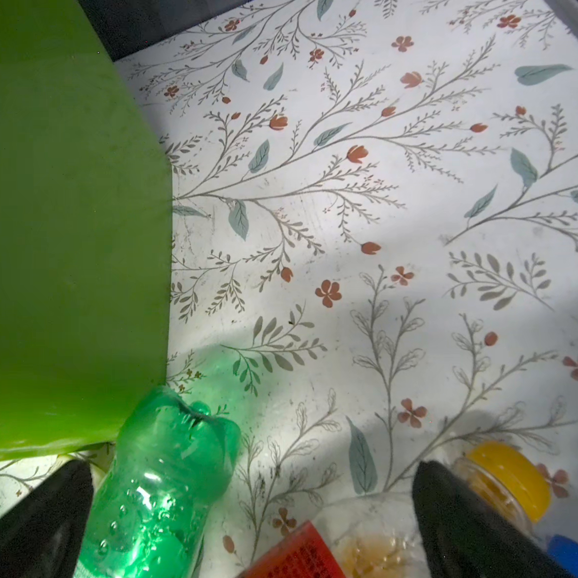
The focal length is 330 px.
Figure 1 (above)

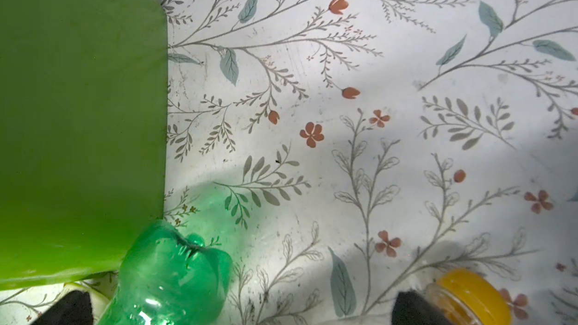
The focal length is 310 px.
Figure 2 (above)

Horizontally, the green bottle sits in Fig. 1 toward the left.
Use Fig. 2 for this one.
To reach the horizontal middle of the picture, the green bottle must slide right.
